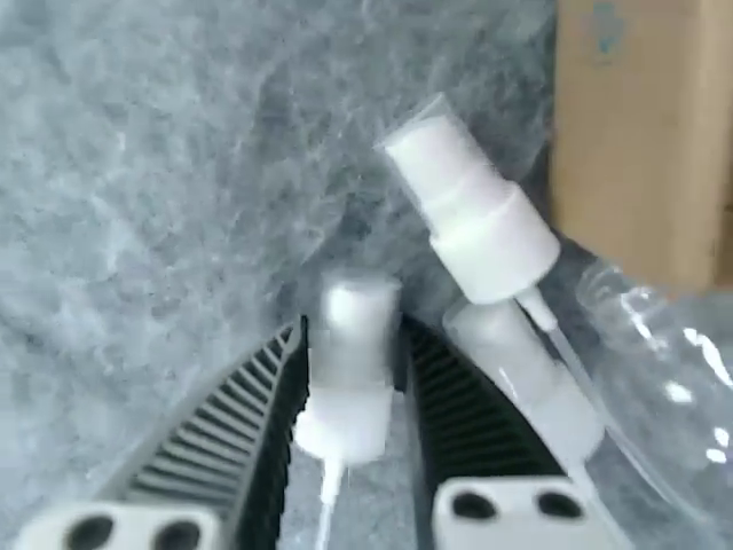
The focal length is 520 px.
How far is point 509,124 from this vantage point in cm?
11.6

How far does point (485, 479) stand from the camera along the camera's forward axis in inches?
3.27

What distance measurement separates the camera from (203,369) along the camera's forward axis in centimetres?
13.4

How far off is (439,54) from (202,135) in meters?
0.06

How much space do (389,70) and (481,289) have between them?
0.05 metres

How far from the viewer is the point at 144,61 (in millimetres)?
111

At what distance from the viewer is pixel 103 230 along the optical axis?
123 millimetres

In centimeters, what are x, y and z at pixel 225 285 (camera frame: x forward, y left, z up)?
(12.6, 3.4, -0.1)

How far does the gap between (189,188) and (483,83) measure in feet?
0.23

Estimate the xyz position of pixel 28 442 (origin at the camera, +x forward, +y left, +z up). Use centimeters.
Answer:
(14.1, 9.2, -4.4)

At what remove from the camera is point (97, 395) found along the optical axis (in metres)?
0.14

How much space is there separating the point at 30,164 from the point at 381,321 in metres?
0.09

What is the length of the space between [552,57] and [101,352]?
12.9 centimetres

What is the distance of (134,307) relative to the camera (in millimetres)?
129

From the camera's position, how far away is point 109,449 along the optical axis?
0.14m

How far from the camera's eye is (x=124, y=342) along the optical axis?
0.13 meters

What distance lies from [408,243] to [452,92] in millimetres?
35

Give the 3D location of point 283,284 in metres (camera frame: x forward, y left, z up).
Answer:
(0.126, 0.020, -0.001)
